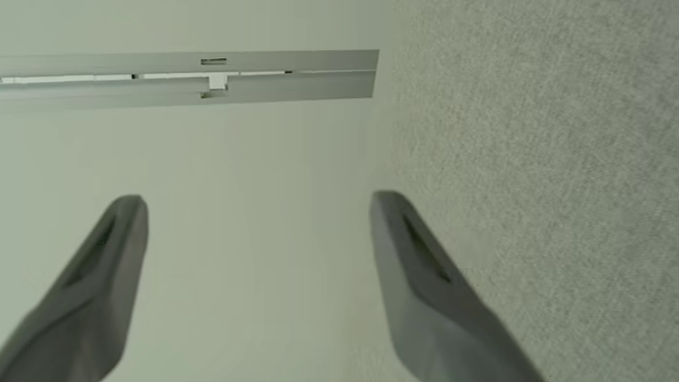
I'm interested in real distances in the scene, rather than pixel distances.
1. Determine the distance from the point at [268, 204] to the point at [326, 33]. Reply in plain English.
28.9 cm
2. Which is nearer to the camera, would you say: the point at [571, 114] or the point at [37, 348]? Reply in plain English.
The point at [37, 348], it seems.
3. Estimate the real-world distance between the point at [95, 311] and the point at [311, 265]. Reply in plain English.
My estimate is 90.8 cm.
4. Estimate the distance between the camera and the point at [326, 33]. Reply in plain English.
The depth is 75.7 cm.
